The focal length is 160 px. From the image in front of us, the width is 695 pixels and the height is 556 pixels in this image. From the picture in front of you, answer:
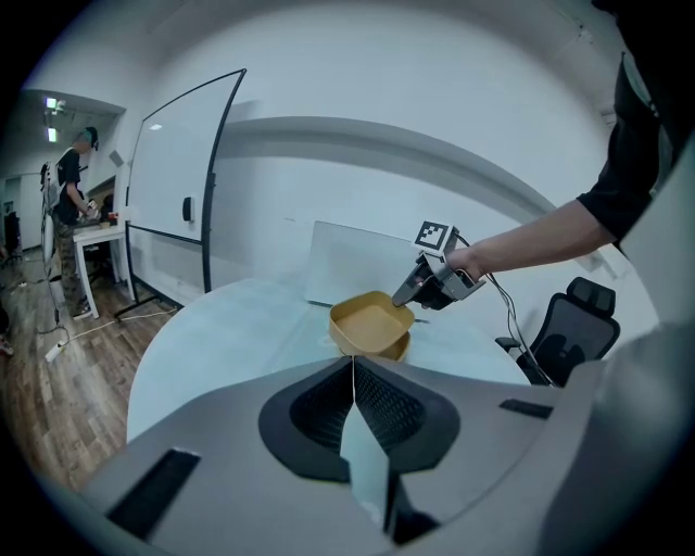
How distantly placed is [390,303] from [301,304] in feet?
0.920

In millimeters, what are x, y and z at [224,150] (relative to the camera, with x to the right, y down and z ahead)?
(-829, -838, 760)

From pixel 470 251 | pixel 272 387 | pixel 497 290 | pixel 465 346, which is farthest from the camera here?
pixel 497 290

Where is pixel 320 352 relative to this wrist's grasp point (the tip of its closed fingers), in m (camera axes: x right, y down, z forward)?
(-0.069, 0.106, 0.215)

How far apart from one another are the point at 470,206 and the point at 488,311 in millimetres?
646

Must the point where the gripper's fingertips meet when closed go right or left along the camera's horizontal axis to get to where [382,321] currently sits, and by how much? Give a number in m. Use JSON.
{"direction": "right", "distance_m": 0.065}

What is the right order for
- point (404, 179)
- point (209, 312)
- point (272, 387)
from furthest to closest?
point (404, 179) → point (209, 312) → point (272, 387)

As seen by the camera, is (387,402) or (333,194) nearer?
(387,402)

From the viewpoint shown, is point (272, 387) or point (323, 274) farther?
point (323, 274)

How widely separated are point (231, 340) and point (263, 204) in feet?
2.709

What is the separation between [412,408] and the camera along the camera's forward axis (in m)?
0.056

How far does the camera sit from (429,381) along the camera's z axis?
0.228 ft

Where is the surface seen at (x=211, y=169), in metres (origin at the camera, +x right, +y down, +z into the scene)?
(-0.622, -0.482, 0.525)

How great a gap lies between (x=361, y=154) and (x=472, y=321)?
3.829 ft

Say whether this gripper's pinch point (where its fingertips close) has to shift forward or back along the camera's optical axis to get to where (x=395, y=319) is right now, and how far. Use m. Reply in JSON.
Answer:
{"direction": "forward", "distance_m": 0.247}

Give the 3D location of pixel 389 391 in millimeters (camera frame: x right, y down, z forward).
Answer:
(20, 57, 71)

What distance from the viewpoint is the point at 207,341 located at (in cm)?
25.7

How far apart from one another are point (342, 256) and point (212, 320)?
375 mm

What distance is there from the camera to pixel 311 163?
75.4cm

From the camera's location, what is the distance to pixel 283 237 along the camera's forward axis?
0.881m

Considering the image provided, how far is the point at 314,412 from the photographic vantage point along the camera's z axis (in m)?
0.066

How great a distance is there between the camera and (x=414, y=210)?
761 millimetres

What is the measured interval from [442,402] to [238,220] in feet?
3.884

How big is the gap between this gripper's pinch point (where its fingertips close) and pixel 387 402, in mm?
42

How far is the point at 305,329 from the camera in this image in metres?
0.388

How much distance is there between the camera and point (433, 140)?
546mm
